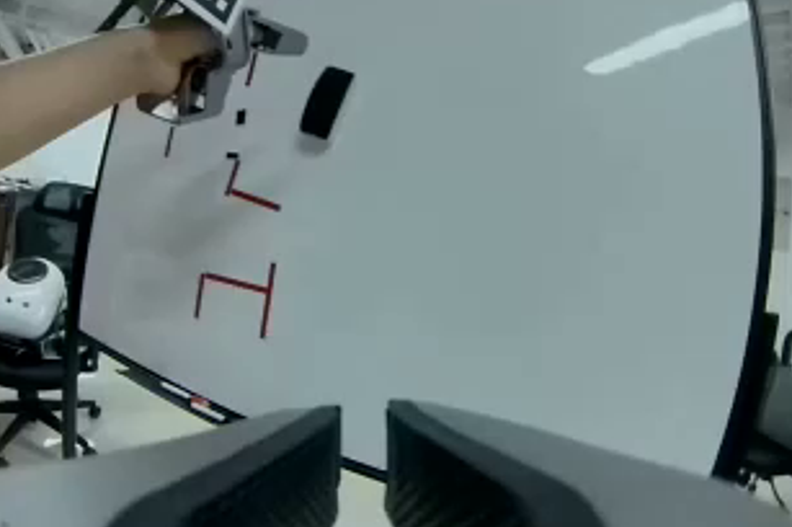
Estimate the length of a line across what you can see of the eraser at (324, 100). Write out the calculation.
Physical span ≈ 11.9 cm
Endpoints: (310, 138), (338, 68)
Span in pixels = √((338 − 310)² + (138 − 68)²) = 75 px
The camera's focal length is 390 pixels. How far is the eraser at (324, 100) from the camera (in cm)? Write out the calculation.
Distance = focal length × physical span / span in pixels = 390 × 11.9 / 75 = 61.9 cm
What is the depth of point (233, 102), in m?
0.670
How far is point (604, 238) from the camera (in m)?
0.439
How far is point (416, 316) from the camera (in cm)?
51.0
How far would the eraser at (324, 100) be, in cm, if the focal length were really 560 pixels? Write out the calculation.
Distance = focal length × physical span / span in pixels = 560 × 11.9 / 75 = 88.9 cm
